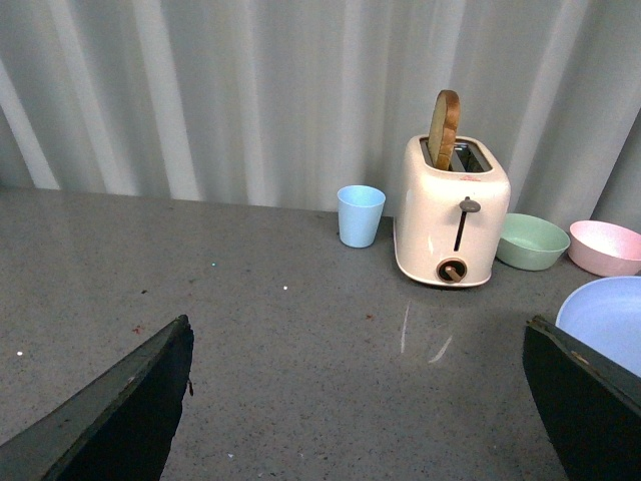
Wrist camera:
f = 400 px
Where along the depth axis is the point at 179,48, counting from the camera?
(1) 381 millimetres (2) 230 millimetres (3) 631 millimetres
3
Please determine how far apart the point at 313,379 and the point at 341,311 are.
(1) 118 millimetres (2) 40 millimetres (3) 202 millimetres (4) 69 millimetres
1
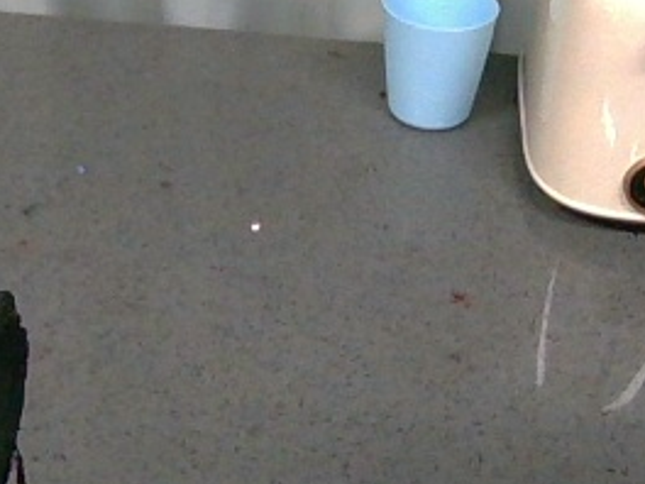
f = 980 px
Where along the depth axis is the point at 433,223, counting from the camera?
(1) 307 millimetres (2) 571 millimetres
2
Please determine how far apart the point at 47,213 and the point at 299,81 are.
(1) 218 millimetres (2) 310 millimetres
1
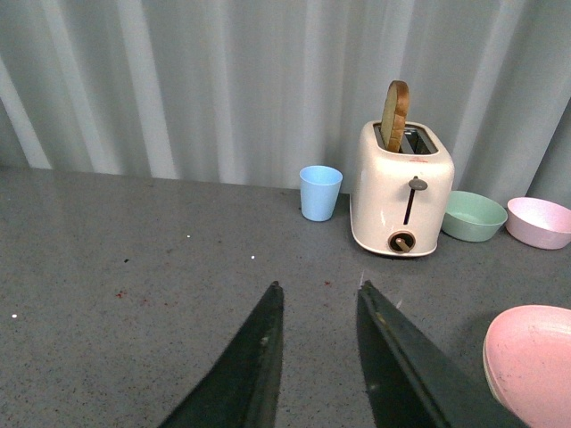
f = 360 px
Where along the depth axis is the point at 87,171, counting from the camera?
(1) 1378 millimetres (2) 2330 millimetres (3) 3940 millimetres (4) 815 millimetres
4
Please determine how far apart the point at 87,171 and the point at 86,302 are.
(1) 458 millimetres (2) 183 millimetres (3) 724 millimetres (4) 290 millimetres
1
